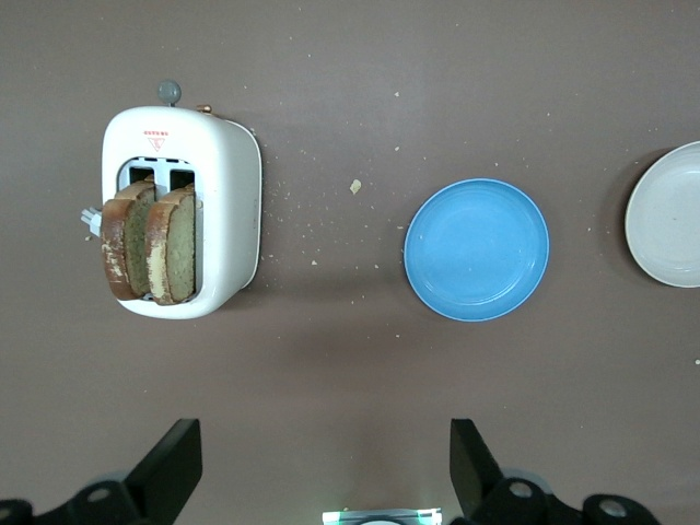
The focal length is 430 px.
Operator: Along the viewing direction, how far away is point x=428, y=247 (cm)? No need to be exact. Number only.
Robot: 59
Operator: Checking: how far is point x=305, y=198 from my camera right now (cm)? No need to be exact. Number only.
Robot: 59
Operator: Need the farther of point x=89, y=409 and point x=128, y=70 from the camera.
Robot: point x=89, y=409
Operator: Is point x=268, y=42 in front of point x=633, y=411, as seen from the camera?
Robot: Yes.
Operator: How far does the camera sit from point x=49, y=343 (cm)? No need to be exact. Number only.
Robot: 64
